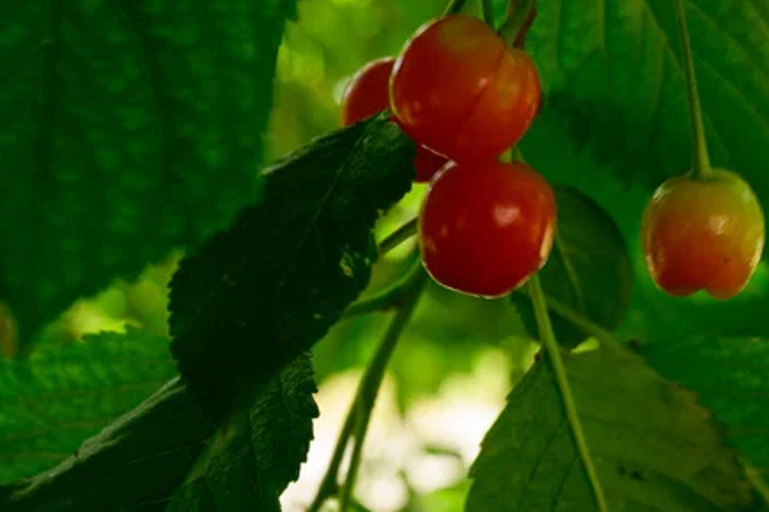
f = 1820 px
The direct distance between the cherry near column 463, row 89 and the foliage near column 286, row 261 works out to 3.1 centimeters.
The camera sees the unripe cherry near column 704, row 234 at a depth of 26.0 centimeters.
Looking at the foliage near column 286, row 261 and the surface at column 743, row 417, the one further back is the surface at column 743, row 417.
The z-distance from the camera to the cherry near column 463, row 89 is 23.0 centimeters.
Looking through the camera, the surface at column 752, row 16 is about 28.4 centimeters away.
